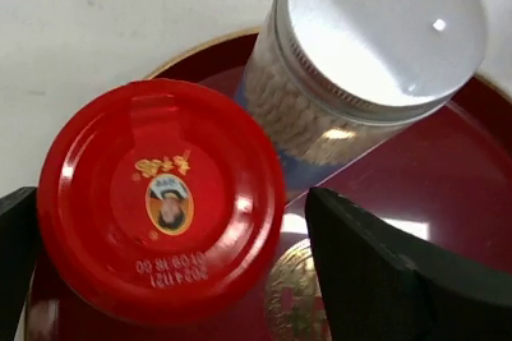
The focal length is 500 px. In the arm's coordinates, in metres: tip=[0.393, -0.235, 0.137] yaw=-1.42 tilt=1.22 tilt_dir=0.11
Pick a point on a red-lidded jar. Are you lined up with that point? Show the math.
Red-lidded jar: at (160, 201)
Where the gripper would land if lowered straight down: (172, 199)
Error right in the picture ~ -0.005 m
Error up in the picture ~ -0.004 m
Picture right, in the arm's axes = (cos(yaw), sin(yaw)) = (cos(-1.42), sin(-1.42)) = (0.150, -0.989)
Picture up, in the arm's axes = (-sin(yaw), cos(yaw)) = (0.989, 0.150)
Move = error right * picture right + error up * picture up = -0.005 * (0.150, -0.989) + (-0.004) * (0.989, 0.150) = (-0.005, 0.004) m
Target = tip + move = (0.393, -0.235) + (-0.005, 0.004) = (0.388, -0.231) m
Distance to move = sqrt((-0.005)**2 + 0.004**2) = 0.006 m
Lined up (within 0.02 m)? 0.006 < 0.02, so yes
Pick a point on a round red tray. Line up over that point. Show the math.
Round red tray: at (503, 213)
Where the gripper would land if lowered straight down: (172, 199)
Error right in the picture ~ 0.195 m
Error up in the picture ~ 0.021 m (measured parallel to the ground, though from here the point appears below the landing spot)
Picture right, in the arm's axes = (cos(yaw), sin(yaw)) = (cos(-1.42), sin(-1.42)) = (0.150, -0.989)
Picture up, in the arm's axes = (-sin(yaw), cos(yaw)) = (0.989, 0.150)
Move = error right * picture right + error up * picture up = 0.195 * (0.150, -0.989) + 0.021 * (0.989, 0.150) = (0.050, -0.190) m
Target = tip + move = (0.393, -0.235) + (0.050, -0.190) = (0.443, -0.425) m
Distance to move = sqrt(0.050**2 + (-0.190)**2) = 0.196 m
Lined up before the move (within 0.02 m)? 0.196 >= 0.02, so no
